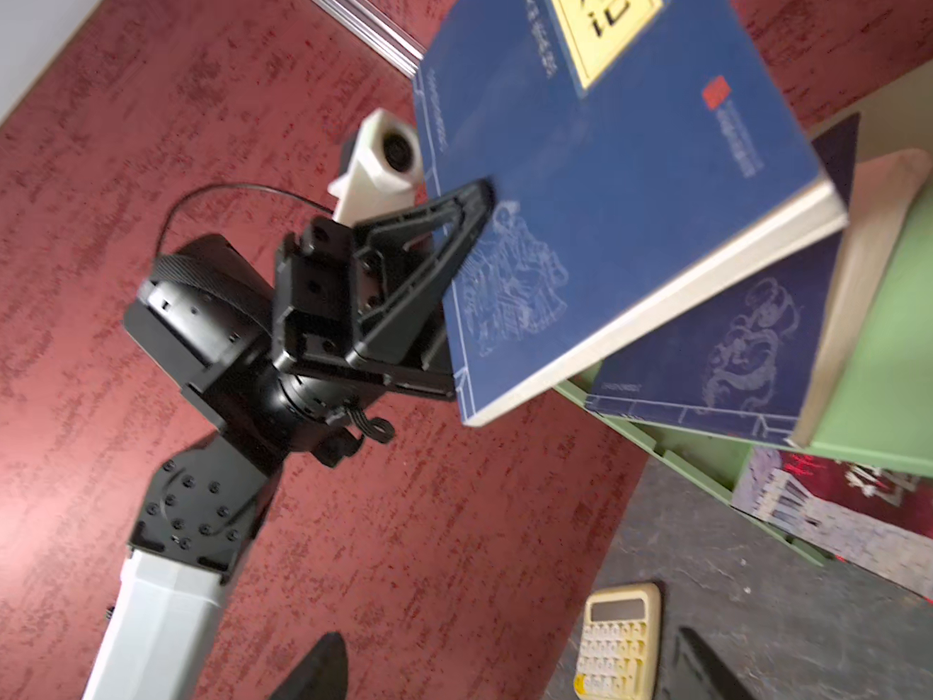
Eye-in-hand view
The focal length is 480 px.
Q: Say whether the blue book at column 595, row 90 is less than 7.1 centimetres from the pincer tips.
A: No.
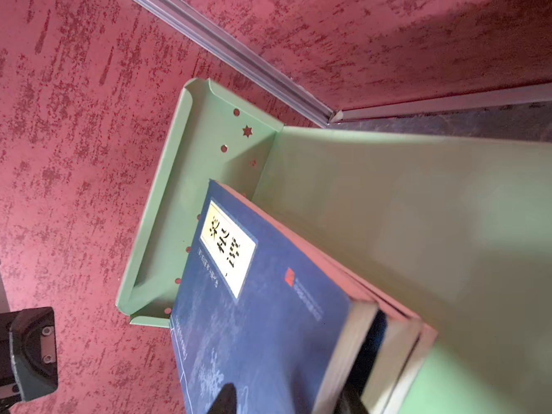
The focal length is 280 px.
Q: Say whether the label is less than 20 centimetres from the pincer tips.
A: Yes.
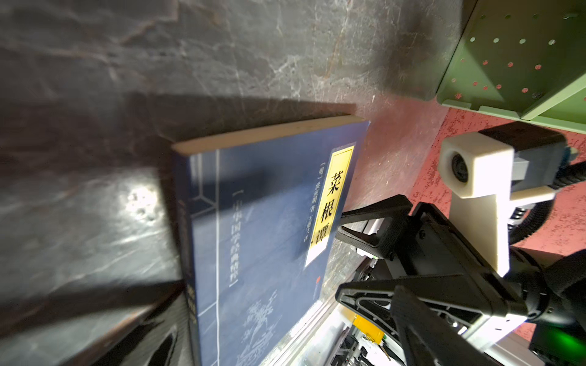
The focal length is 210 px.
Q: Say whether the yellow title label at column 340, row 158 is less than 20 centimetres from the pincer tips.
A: Yes.
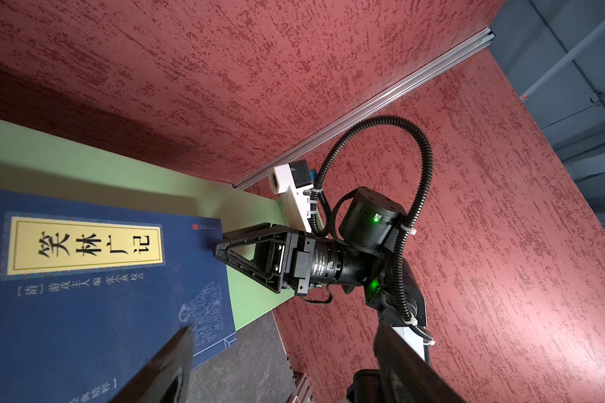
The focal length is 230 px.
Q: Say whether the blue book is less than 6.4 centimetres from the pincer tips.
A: No.
